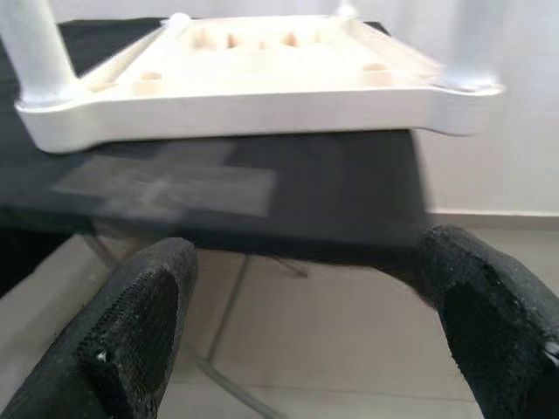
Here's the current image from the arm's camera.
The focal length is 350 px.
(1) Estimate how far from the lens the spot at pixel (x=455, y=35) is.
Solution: 0.266 meters
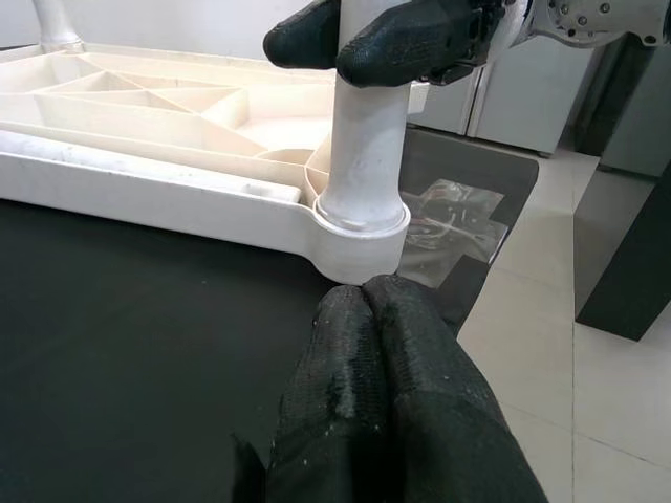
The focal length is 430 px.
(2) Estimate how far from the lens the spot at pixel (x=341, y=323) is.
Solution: 0.075 meters
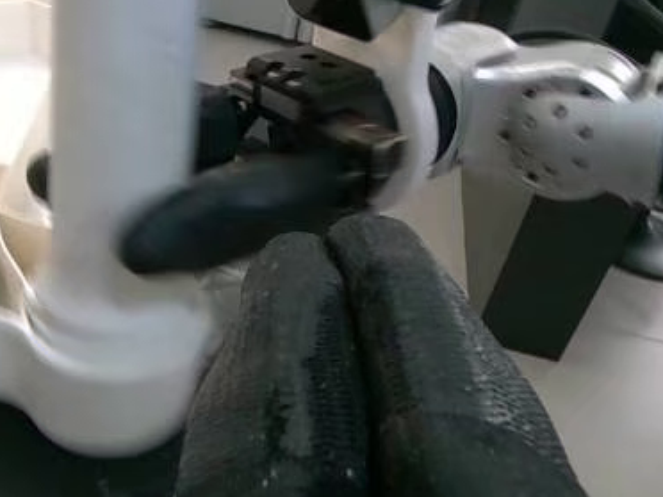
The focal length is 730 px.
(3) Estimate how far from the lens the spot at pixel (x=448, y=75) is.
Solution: 0.293 meters
